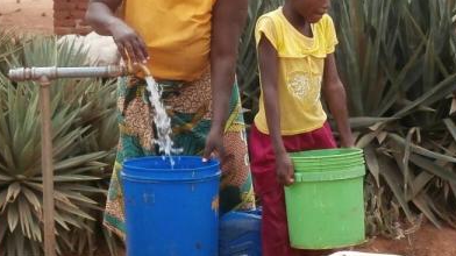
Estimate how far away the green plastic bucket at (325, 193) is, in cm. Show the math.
Endpoints: (325, 149), (325, 251)
Real span ≈ 35.0 cm
Span in the image = 251 - 149 = 102 px
Focal length ≈ 1180 px
Depth = focal length × real span / span in the image = 1180 × 35.0 / 102 = 404.9 cm
